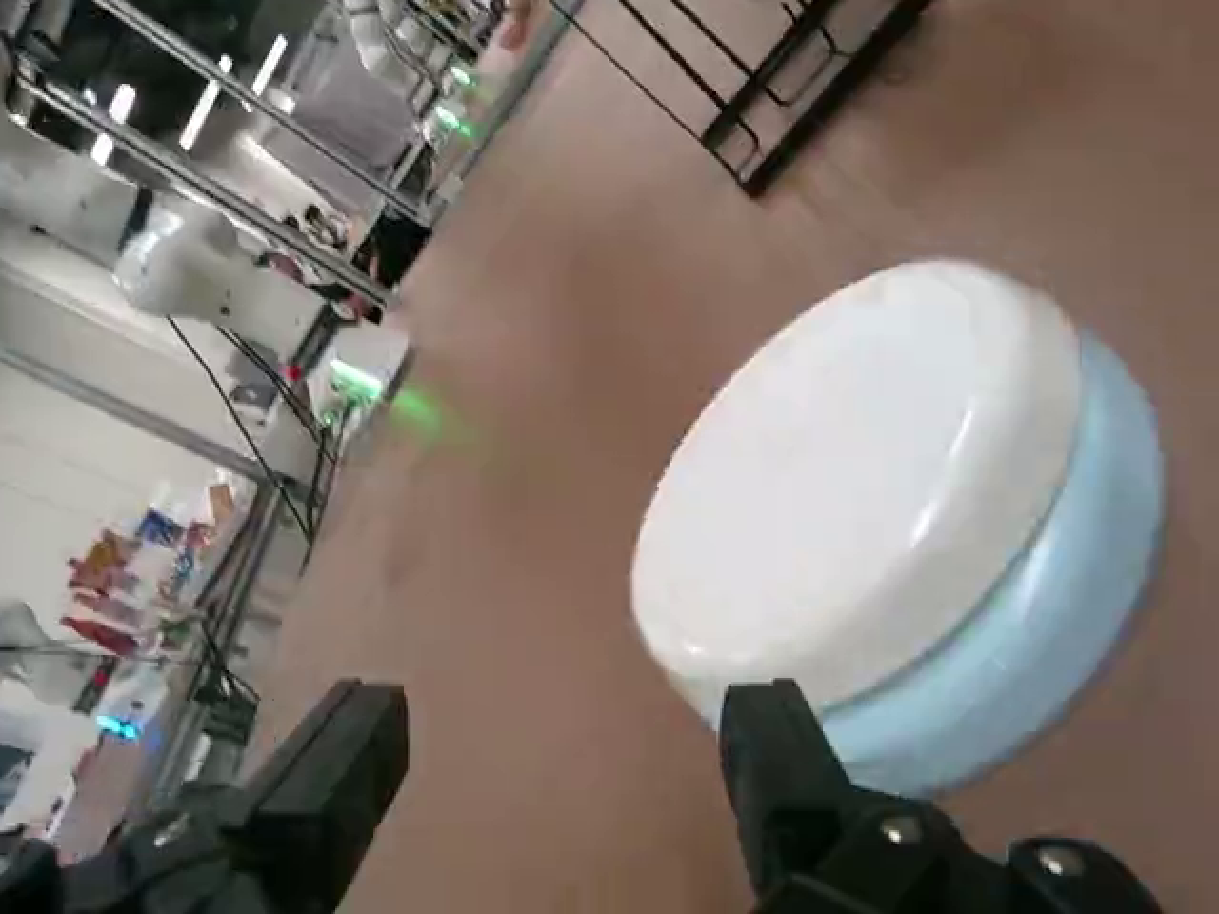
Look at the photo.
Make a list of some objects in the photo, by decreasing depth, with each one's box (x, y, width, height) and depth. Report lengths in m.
1. black metal rack: [550, 0, 381, 196]; 0.473 m
2. white and blue bowl: [632, 261, 532, 535]; 0.196 m

